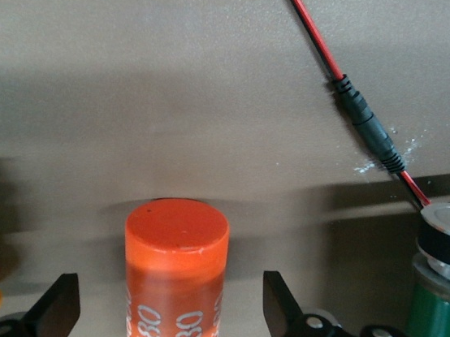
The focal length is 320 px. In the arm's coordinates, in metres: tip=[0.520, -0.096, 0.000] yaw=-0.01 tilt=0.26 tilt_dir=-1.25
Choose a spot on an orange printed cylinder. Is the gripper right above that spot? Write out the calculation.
Orange printed cylinder: at (175, 275)
Going straight down, the gripper lands at: (172, 279)
Gap right in the picture ≈ 0.001 m
Gap up in the picture ≈ 0.030 m
Picture right, in the arm's axes = (cos(yaw), sin(yaw)) = (cos(-0.01), sin(-0.01)) = (1.000, -0.010)
Picture up, in the arm's axes = (-sin(yaw), cos(yaw)) = (0.010, 1.000)
Move = gap right × picture right + gap up × picture up = 0.001 × (1.000, -0.010) + 0.030 × (0.010, 1.000) = (0.001, 0.030) m
Goal = tip + move = (0.520, -0.096) + (0.001, 0.030) = (0.521, -0.066) m
Length of the move = √(0.001² + 0.030²) = 0.030 m
Lined up (within 0.02 m)? 0.030 ≥ 0.02, so no
